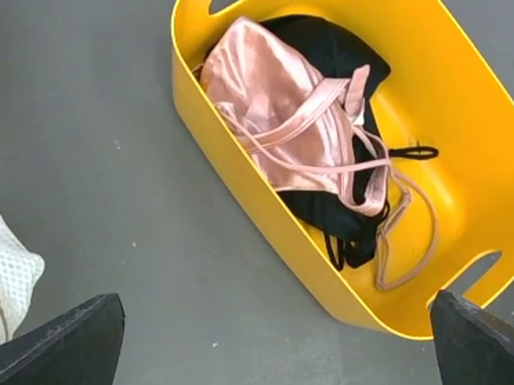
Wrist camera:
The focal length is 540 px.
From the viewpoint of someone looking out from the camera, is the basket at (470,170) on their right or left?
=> right
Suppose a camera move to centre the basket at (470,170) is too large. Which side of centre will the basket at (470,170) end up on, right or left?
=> left
